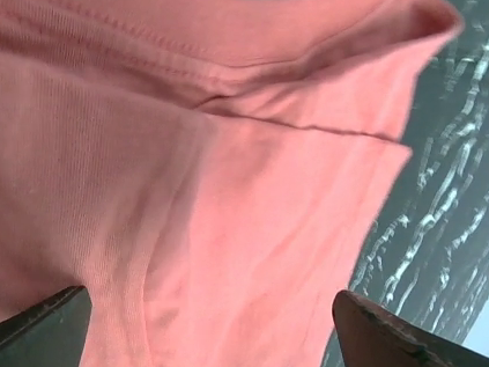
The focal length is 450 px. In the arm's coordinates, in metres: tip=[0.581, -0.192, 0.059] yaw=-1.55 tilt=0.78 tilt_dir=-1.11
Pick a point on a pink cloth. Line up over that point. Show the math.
Pink cloth: at (105, 123)
Where the gripper would land: (166, 262)
Error right in the image ≈ -0.014 m
Error up in the image ≈ 0.053 m
Image right, in the arm's axes = (cos(yaw), sin(yaw)) = (cos(-1.55), sin(-1.55)) = (0.021, -1.000)
Image up, in the arm's axes = (-sin(yaw), cos(yaw)) = (1.000, 0.021)
Move = error right × image right + error up × image up = -0.014 × (0.021, -1.000) + 0.053 × (1.000, 0.021) = (0.053, 0.015) m
Goal = tip + move = (0.581, -0.192) + (0.053, 0.015) = (0.634, -0.177) m
Length of the move = √(0.053² + 0.015²) = 0.055 m
Already lined up (within 0.02 m)? 0.055 ≥ 0.02, so no
